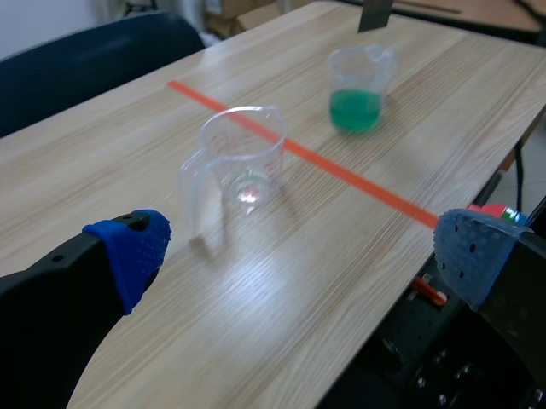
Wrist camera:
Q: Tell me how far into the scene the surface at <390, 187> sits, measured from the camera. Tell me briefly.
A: Looks like 40.7 cm.
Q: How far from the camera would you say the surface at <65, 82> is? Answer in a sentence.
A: It's 58.3 cm away.
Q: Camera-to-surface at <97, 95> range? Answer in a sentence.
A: It's 61.9 cm away.
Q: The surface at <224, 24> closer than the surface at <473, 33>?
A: No
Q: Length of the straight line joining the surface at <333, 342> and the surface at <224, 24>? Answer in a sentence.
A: The distance is about 253.2 cm.
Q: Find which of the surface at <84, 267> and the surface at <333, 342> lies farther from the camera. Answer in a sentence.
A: The surface at <333, 342> is more distant.
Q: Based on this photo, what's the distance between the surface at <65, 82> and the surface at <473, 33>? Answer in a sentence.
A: It's about 80.8 cm.
